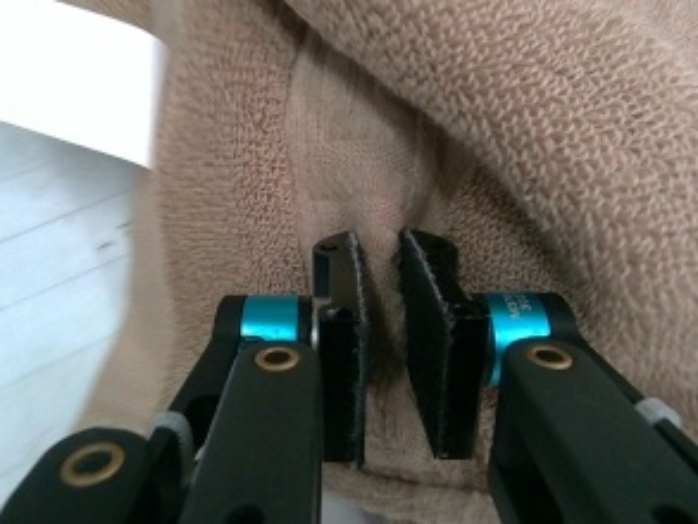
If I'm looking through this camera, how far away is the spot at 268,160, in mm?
125 millimetres.
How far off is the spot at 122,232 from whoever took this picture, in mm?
139 millimetres.
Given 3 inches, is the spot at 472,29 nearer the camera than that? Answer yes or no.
No.
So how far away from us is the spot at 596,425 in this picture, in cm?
6.0 centimetres.
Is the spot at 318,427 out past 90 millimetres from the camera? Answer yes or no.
No.
